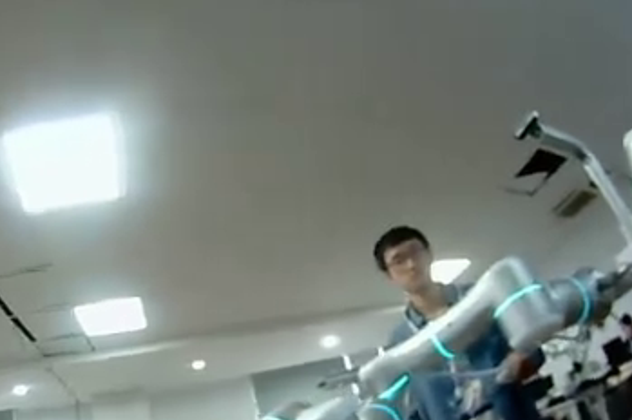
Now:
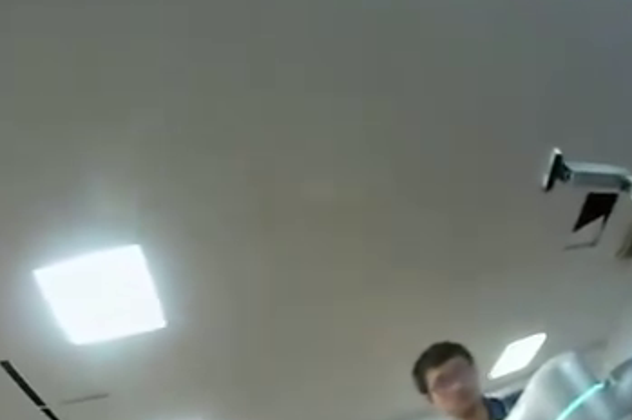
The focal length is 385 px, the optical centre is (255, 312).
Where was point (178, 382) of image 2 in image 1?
[122, 256]
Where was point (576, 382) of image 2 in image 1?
[522, 278]
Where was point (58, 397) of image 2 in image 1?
[0, 269]
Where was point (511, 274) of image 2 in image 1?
[450, 199]
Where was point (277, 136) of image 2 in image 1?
[271, 33]
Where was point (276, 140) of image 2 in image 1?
[268, 36]
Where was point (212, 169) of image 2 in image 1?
[202, 51]
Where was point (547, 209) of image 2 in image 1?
[497, 152]
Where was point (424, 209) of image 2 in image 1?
[386, 124]
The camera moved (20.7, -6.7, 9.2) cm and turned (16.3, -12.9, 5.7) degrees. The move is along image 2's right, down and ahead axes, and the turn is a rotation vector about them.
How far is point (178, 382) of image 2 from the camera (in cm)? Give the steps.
Same point in image 1: (122, 256)
Lens distortion: too large to triangulate
Depth by eye ≈ 261.6 cm
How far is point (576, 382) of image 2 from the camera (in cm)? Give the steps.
Same point in image 1: (522, 278)
Lens distortion: too large to triangulate
Depth by eye ≈ 40.8 cm
